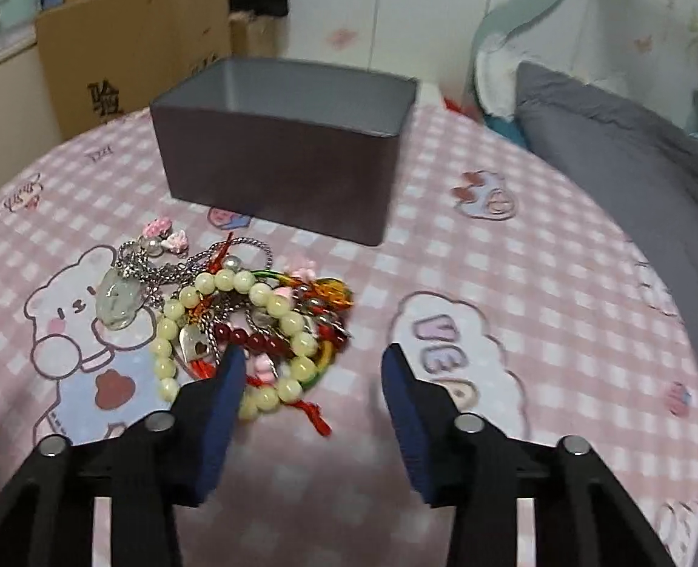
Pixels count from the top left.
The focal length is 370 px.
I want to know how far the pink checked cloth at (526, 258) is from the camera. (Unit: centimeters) 21.1 centimeters
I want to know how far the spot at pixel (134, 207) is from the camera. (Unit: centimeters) 21.1 centimeters
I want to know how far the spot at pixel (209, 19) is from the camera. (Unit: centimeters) 70.2 centimeters
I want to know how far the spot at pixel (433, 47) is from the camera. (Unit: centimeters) 115.4 centimeters
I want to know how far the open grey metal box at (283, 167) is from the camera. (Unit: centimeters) 18.0 centimeters
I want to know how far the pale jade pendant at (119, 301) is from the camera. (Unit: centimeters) 16.1 centimeters
